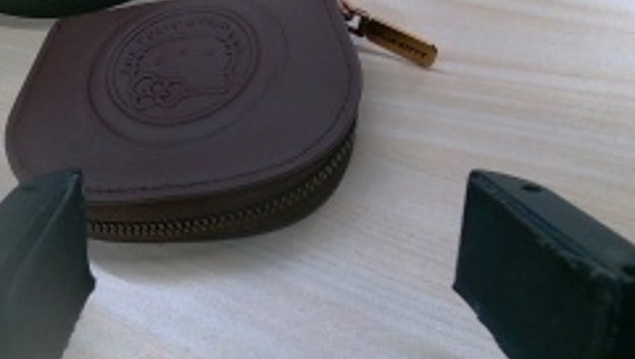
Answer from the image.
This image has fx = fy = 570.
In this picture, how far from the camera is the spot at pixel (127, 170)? Approximately 5.9 inches.
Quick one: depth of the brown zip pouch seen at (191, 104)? Approximately 6.4 inches.
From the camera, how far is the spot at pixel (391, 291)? Approximately 6.1 inches.
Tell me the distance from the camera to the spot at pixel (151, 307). Approximately 6.2 inches.
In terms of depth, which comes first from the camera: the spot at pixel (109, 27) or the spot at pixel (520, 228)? The spot at pixel (520, 228).
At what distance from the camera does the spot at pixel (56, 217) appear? Approximately 3.1 inches.
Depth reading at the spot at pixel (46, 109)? Approximately 6.5 inches.
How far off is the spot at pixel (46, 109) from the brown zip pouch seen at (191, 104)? Approximately 1.9 inches.
